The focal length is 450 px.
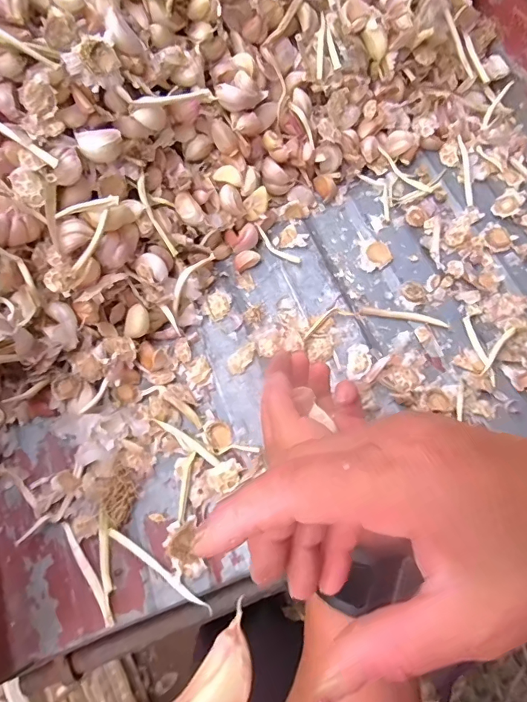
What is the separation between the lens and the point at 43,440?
1.201ft

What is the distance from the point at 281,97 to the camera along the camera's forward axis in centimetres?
42.1

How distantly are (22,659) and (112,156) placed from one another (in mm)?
366

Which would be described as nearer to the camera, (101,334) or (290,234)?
(101,334)

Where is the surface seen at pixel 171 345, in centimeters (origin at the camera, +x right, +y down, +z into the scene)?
(-8.2, -0.5, 39.6)

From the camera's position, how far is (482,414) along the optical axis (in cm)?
35.7

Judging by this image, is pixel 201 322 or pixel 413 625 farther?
pixel 201 322

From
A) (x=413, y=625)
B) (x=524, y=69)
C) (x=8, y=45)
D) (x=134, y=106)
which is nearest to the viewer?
(x=413, y=625)

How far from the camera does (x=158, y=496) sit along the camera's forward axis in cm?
34.7

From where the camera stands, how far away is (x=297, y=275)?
424 mm

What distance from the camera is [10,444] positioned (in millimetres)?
361

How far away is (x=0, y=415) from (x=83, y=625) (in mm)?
174

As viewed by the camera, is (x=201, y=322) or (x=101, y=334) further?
(x=201, y=322)

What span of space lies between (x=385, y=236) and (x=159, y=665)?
68.5cm

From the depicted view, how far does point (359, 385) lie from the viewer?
37.0 cm

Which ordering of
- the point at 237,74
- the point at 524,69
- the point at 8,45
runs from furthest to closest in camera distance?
the point at 524,69 → the point at 237,74 → the point at 8,45

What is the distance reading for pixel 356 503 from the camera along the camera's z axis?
0.129 meters

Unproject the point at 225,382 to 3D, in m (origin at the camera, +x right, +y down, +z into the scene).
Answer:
(-0.033, 0.027, 0.380)

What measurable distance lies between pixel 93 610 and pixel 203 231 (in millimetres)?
317

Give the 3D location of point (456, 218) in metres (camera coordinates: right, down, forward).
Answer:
(0.190, -0.130, 0.438)

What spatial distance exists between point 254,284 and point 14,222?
0.202m

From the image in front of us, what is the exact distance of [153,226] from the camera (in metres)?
0.373

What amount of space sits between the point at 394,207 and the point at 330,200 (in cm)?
6.4
